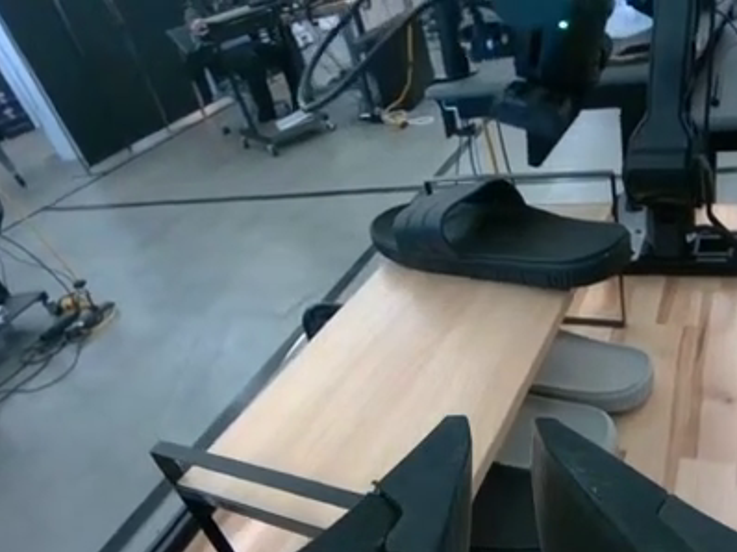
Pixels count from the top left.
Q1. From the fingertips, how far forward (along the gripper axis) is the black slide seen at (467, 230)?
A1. The black slide seen at (467, 230): 436 mm.

